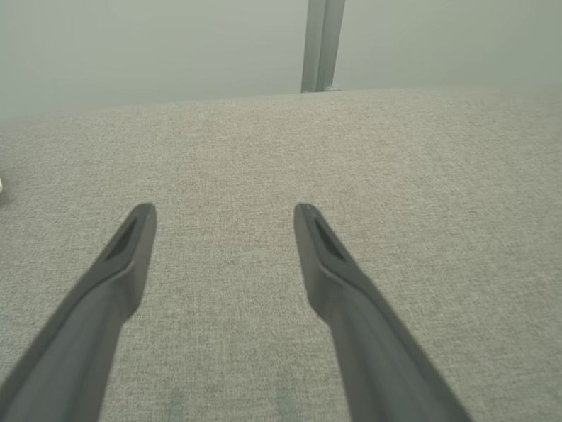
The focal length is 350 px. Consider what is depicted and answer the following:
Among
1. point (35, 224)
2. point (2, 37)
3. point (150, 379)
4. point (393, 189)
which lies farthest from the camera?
point (2, 37)

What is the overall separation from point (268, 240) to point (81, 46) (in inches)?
21.50

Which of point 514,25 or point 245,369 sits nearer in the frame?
point 245,369

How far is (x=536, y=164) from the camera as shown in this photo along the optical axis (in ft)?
0.963

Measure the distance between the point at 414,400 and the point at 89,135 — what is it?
12.93 inches

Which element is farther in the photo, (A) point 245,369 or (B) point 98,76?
(B) point 98,76

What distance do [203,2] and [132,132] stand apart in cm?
35.3

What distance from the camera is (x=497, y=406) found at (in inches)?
6.55

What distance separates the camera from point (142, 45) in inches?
21.90

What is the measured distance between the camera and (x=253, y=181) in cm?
25.6

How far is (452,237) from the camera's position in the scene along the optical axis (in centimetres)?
23.0

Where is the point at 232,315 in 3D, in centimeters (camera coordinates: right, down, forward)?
(-2.5, 5.4, 18.0)

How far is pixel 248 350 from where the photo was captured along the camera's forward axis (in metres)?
0.169

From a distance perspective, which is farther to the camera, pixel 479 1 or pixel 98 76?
pixel 479 1

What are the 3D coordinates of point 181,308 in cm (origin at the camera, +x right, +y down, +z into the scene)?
(-5.2, 5.2, 17.9)

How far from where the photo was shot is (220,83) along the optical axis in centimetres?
63.7

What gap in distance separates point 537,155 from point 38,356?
0.351 meters

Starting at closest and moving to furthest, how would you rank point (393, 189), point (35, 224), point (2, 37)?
point (35, 224)
point (393, 189)
point (2, 37)

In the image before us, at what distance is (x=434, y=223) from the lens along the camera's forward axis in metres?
0.238

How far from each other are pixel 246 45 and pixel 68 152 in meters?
0.429

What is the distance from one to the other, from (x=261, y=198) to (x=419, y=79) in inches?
24.72

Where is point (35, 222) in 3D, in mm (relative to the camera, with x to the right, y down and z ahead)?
(-166, 8, 211)

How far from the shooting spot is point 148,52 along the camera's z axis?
1.860 feet
